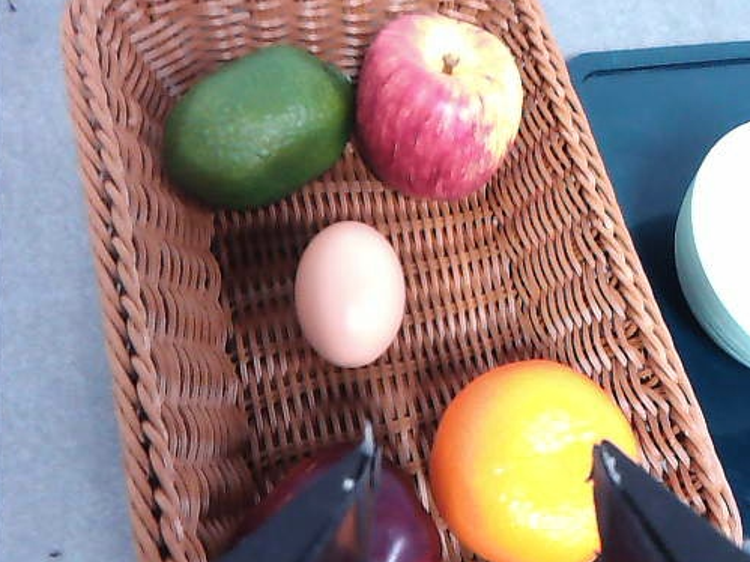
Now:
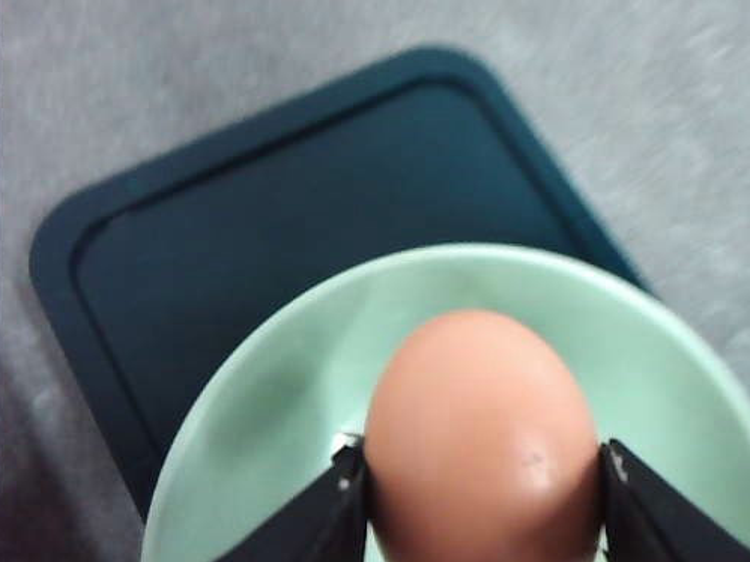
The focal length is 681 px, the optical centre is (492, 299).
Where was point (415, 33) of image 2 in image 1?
[749, 35]
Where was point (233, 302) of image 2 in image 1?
[651, 137]
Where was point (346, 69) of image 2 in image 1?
[712, 42]
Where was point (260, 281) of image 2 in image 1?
[665, 131]
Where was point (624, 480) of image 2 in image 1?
on the gripper
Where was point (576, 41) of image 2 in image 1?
out of view
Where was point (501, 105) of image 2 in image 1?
out of view
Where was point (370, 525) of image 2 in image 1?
on the gripper
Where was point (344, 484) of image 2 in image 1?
on the gripper
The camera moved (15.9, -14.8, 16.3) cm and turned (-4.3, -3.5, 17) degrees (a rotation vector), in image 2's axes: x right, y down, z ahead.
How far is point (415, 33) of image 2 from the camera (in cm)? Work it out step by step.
In image 1: (749, 35)
Lens distortion: small
With the camera's turn undone = (749, 35) rotated by (4.3, 3.5, -17) degrees = (705, -107)
Shift in x = 705 − 415 = 290 px
Pixels from centre = 705 − 492 = 213 px
Depth = (focal length × move right − pixels from centre × move ahead) ÷ shift = (681 × 15.9 − 213 × 16.3) ÷ 290 = (10827.9 − 3471.9) ÷ 290 = 7356 ÷ 290 = 25.4 cm
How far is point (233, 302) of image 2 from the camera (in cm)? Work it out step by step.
In image 1: (651, 137)
Lens distortion: small
With the camera's turn undone = (651, 137) rotated by (4.3, 3.5, -17) degrees = (635, 32)
Shift in x = 635 − 233 = 402 px
Pixels from centre = 635 − 492 = 143 px
Depth = (focal length × move right − pixels from centre × move ahead) ÷ shift = (681 × 15.9 − 143 × 16.3) ÷ 402 = (10827.9 − 2330.9) ÷ 402 = 8497 ÷ 402 = 21.1 cm
